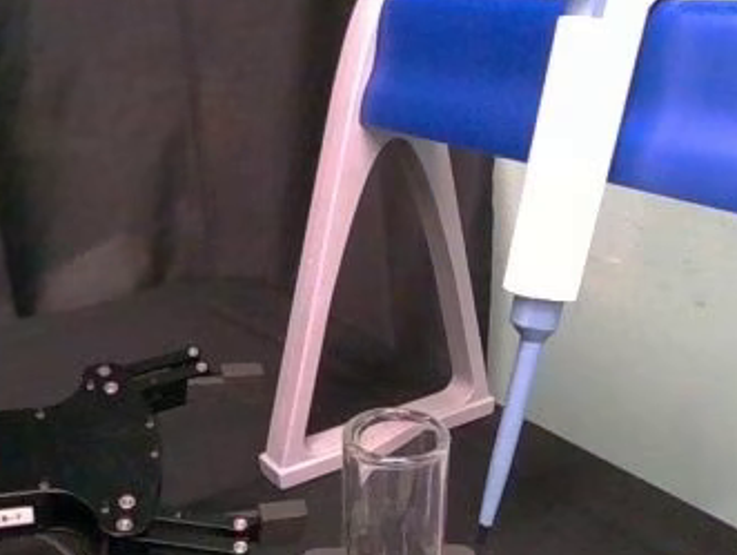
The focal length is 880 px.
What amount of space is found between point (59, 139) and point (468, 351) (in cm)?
39.7

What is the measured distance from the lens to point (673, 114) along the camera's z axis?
31.9 cm

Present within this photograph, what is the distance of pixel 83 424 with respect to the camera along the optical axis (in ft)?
1.115

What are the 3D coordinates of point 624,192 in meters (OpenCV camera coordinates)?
(0.241, -0.079, 0.843)

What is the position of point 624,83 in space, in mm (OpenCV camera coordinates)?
(91, -69, 320)

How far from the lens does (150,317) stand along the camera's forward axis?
745 mm

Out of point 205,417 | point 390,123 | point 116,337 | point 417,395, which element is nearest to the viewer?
point 390,123

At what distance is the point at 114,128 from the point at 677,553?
555 millimetres

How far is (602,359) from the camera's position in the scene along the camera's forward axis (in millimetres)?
915

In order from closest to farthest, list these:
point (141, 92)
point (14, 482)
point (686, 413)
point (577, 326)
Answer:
point (14, 482), point (141, 92), point (686, 413), point (577, 326)

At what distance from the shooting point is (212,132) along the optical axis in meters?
0.805

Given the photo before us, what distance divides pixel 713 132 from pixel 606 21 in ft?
0.175

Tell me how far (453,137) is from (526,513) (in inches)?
8.71

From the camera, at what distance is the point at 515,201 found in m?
0.935

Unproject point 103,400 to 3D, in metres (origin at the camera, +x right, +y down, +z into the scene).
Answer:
(-0.109, 0.050, 0.354)

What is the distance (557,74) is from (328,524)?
283 mm

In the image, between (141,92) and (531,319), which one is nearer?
(531,319)

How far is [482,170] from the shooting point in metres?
0.896

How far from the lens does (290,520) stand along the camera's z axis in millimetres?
340

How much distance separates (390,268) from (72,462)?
65.0cm

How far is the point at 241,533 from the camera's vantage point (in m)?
0.332

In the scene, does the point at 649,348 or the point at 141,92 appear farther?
the point at 649,348
